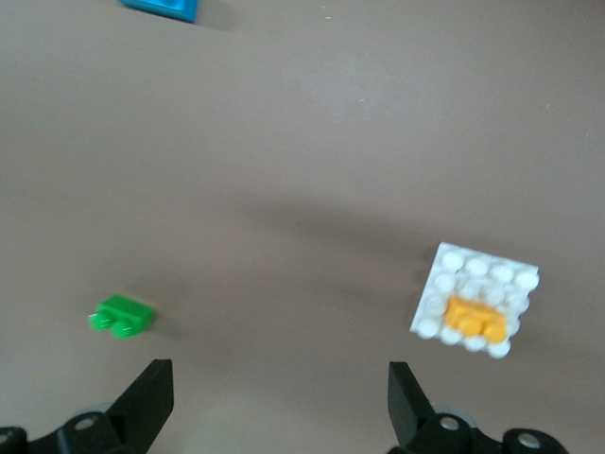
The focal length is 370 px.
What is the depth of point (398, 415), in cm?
13.9
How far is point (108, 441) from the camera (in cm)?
9.7
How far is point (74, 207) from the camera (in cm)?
52.0
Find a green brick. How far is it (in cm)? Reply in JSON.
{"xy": [121, 317], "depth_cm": 50.4}
